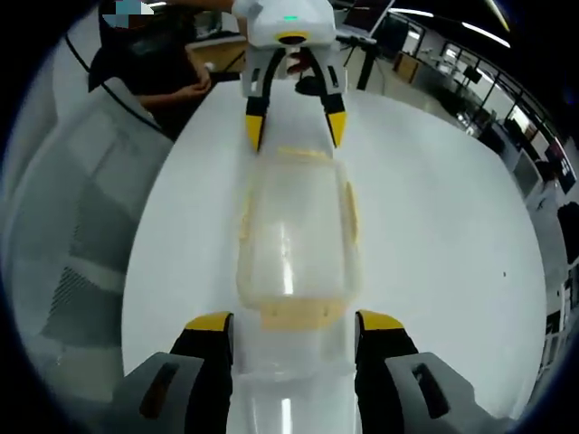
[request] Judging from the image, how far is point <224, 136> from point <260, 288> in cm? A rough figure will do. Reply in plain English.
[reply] That's roughly 22 cm.
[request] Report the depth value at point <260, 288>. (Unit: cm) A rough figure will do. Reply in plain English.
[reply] Its depth is about 16 cm.
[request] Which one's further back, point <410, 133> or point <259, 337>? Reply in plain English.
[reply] I think point <410, 133>.
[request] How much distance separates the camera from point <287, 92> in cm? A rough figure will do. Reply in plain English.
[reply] 34 cm.
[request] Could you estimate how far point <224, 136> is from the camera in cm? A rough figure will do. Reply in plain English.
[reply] Around 25 cm.
